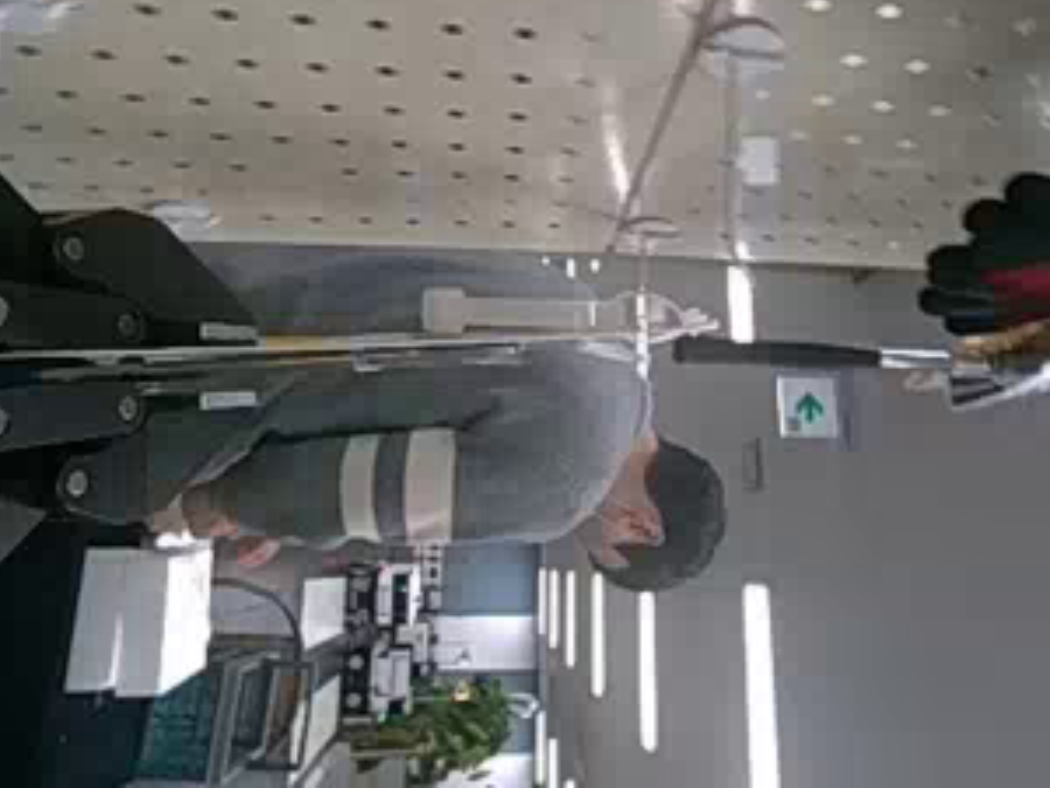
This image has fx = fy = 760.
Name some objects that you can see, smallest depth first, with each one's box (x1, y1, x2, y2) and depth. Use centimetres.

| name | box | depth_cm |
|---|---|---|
| white box | [66, 550, 214, 697] | 112.1 |
| green potted plant | [346, 676, 511, 784] | 664.7 |

